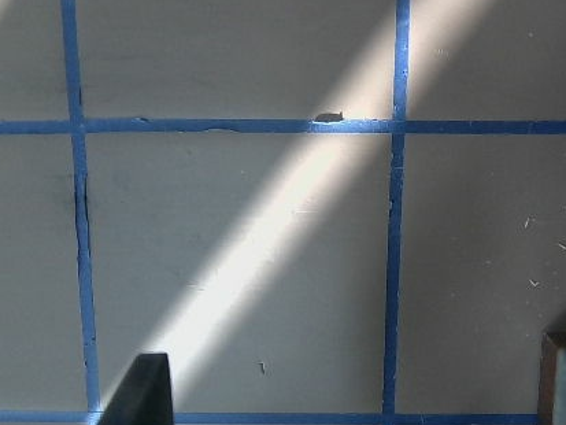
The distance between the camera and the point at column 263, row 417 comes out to 52.2 cm.
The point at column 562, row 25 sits 44.6 cm from the camera.
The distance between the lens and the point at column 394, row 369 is 50.8 cm.
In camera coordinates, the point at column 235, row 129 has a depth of 47.4 cm.
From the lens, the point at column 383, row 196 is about 47.9 cm away.
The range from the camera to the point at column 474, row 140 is 46.7 cm.
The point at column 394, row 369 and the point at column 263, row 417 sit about 11.2 cm from each other.
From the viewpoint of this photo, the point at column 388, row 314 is 49.9 cm away.
